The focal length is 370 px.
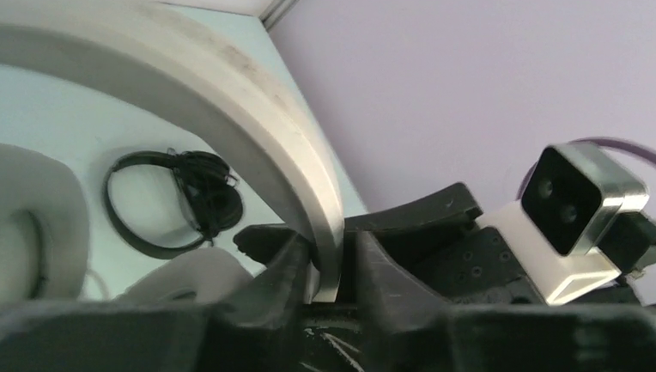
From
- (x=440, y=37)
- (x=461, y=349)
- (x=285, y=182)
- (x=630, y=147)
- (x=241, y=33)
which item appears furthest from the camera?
(x=241, y=33)

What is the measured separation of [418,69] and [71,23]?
2.440 ft

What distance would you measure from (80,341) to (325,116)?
89.2 centimetres

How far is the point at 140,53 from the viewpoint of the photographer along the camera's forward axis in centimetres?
9.5

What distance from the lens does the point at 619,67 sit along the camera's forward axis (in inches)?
23.23

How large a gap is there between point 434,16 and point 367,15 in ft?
0.481

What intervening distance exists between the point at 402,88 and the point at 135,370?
0.810m

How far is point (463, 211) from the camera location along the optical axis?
0.604ft

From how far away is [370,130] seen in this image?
853mm

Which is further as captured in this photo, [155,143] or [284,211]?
[155,143]

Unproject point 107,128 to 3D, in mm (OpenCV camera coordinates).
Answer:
(-294, -77, 501)

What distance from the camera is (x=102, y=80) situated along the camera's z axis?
10.1cm

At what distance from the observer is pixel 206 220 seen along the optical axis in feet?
1.663

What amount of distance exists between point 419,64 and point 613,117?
35.8 cm

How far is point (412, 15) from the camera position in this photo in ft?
2.426

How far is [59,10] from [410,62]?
2.454ft

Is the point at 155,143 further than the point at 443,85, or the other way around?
the point at 443,85

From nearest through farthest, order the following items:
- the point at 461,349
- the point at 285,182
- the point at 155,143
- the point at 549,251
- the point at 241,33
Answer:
the point at 461,349 < the point at 285,182 < the point at 549,251 < the point at 155,143 < the point at 241,33

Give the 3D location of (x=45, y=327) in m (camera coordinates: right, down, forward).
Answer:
(-0.026, 0.013, 0.034)

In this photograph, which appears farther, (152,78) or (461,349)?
(152,78)

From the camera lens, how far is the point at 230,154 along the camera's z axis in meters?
0.115

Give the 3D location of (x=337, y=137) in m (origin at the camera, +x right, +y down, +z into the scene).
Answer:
(0.025, -0.119, 0.903)

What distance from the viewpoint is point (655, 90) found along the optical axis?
1.881 ft
